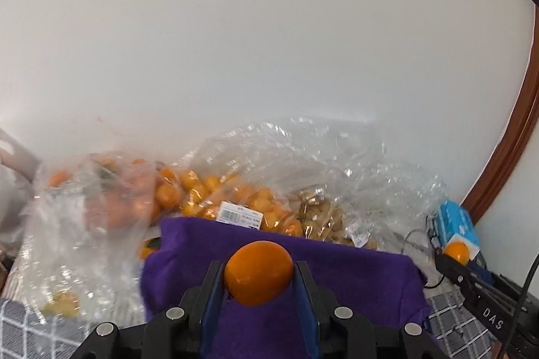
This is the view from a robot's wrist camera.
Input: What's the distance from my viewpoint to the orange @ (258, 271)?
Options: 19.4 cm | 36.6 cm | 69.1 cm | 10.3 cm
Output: 10.3 cm
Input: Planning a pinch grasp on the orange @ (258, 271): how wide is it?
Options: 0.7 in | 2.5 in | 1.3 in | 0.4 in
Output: 1.3 in
